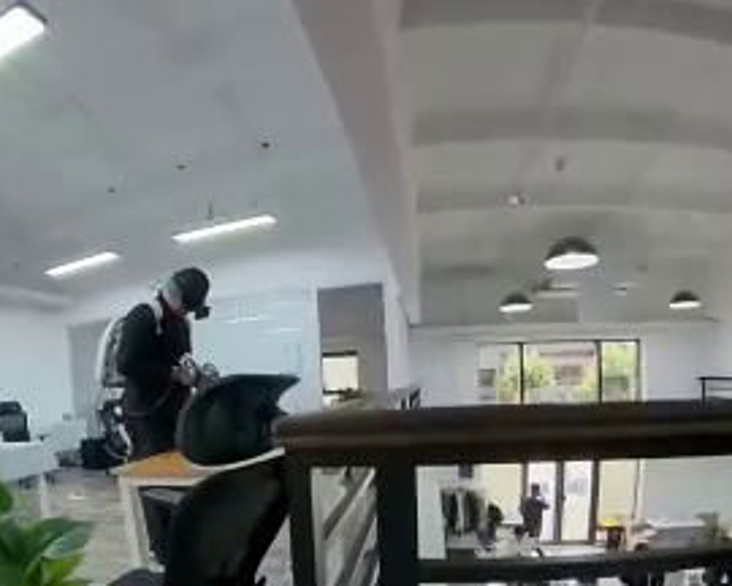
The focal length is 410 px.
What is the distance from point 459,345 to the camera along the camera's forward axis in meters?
7.901

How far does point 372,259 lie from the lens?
216.45 inches

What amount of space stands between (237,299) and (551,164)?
14.175ft

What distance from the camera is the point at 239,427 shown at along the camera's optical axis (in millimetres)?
712

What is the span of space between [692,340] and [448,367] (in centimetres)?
481.6

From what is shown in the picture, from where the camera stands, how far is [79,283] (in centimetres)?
602.7

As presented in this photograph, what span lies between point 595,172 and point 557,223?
5.055 ft

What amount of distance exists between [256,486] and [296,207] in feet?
17.439

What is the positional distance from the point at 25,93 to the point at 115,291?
363.3 cm

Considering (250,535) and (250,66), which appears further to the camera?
(250,66)

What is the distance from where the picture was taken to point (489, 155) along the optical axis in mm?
4785

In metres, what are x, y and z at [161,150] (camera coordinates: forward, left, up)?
(4.241, 2.116, 1.619)

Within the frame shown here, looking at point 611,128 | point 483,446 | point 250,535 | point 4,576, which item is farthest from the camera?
point 611,128

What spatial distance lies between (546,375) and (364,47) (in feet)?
24.177

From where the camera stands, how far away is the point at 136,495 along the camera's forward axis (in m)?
1.434

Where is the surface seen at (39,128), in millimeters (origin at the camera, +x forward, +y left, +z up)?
(3362, 2985, 1777)

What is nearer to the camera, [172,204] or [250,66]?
[250,66]

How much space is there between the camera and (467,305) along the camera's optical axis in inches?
306.31

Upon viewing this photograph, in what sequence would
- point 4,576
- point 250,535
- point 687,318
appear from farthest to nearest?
point 687,318, point 250,535, point 4,576

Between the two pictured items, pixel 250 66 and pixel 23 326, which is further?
pixel 23 326

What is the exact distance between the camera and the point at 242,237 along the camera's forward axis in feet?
18.873

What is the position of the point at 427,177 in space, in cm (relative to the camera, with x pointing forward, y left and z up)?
(524.2, -74.2, 142.2)

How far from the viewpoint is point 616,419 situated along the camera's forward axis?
1.627 feet
